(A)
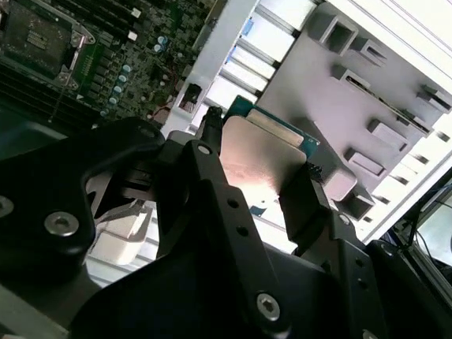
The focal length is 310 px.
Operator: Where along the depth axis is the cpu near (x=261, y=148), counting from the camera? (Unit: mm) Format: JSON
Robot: {"value_mm": 142}
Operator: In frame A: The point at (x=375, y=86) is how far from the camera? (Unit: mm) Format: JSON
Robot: {"value_mm": 378}
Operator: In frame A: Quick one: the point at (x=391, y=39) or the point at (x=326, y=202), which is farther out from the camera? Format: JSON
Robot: {"value": "point at (x=391, y=39)"}
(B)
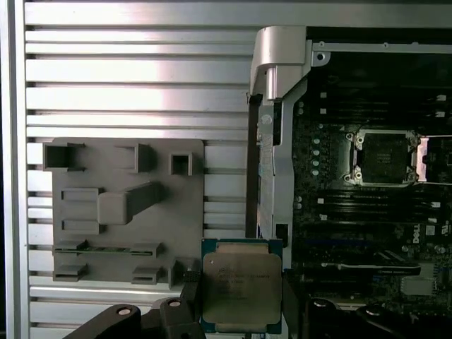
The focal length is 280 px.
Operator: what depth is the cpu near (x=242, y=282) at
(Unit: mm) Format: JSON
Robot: {"value_mm": 151}
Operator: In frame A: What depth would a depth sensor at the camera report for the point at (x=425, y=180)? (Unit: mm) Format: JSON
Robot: {"value_mm": 454}
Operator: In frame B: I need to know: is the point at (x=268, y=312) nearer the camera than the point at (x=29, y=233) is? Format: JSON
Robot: {"value": true}
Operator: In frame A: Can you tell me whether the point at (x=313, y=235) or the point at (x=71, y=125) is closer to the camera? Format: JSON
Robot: {"value": "point at (x=313, y=235)"}
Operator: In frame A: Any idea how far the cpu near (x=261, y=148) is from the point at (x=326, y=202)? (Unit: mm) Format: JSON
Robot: {"value_mm": 37}
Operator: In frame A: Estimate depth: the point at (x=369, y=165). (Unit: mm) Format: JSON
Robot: {"value_mm": 419}
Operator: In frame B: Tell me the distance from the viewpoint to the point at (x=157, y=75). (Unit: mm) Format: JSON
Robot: {"value_mm": 394}
